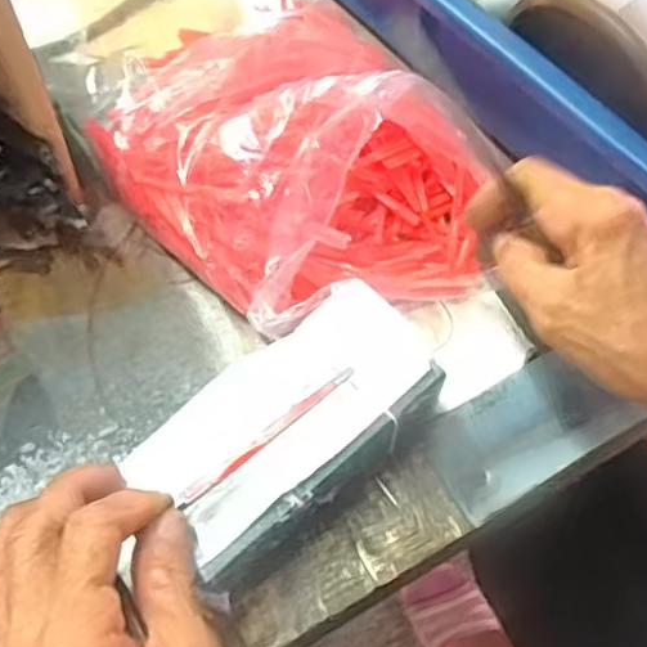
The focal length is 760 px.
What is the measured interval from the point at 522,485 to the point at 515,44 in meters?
0.214

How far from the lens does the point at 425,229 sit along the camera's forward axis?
1.313 feet

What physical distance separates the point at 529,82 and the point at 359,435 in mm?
193

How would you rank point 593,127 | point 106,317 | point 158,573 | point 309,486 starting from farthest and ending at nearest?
1. point 106,317
2. point 593,127
3. point 309,486
4. point 158,573

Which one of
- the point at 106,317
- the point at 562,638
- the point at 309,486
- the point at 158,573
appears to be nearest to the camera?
the point at 158,573

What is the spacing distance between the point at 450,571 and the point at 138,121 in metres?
0.710

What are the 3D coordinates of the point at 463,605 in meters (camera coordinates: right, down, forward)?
(0.169, 0.340, 0.902)

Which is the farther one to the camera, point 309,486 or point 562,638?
point 562,638

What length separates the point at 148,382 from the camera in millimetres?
372

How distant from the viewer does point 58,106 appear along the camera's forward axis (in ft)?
1.477

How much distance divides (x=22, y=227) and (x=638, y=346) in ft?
0.991

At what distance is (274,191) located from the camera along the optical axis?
341mm

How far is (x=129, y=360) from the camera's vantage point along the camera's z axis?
377 millimetres

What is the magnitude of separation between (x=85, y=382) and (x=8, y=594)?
137 mm

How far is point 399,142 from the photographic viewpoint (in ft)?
1.296

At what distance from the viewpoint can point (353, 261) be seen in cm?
38.4

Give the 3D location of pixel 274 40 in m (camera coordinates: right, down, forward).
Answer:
(-0.026, -0.152, 0.414)

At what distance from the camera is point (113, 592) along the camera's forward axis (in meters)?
0.238

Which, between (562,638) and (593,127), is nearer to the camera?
(593,127)

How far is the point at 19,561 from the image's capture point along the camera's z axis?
251 mm

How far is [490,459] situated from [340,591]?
0.089 m

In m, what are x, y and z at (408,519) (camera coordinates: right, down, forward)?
(0.038, 0.088, 0.338)

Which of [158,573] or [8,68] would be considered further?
[8,68]
